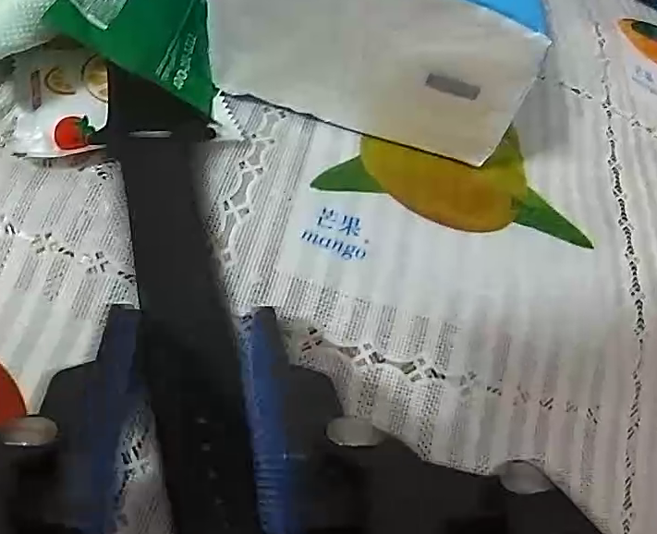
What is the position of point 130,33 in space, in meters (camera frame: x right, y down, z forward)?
(-0.052, -0.062, 0.136)

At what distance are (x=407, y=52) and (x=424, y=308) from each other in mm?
63

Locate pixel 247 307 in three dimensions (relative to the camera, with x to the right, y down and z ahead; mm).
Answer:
(-19, 9, 132)

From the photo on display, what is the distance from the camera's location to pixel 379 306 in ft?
0.457

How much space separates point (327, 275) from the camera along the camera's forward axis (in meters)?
0.140

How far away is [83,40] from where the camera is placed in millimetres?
124

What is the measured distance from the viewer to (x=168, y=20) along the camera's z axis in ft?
0.485

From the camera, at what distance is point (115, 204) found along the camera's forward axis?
0.135 metres

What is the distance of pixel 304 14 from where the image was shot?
0.427ft

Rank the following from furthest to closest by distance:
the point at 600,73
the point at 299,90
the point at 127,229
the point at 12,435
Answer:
the point at 600,73 > the point at 299,90 > the point at 127,229 > the point at 12,435

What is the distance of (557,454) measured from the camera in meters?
0.132

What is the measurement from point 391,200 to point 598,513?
0.340 ft

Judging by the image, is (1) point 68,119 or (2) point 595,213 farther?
(2) point 595,213

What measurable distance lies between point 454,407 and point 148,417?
0.070m

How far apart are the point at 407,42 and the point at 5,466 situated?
0.125 m

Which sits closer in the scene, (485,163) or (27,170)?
(27,170)

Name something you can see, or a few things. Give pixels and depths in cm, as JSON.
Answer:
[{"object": "green foil packet", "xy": [153, 4], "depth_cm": 14.4}, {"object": "table", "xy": [504, 365], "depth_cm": 14.0}, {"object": "black strap", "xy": [180, 290], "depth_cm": 12.5}]

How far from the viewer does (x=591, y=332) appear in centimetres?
15.0
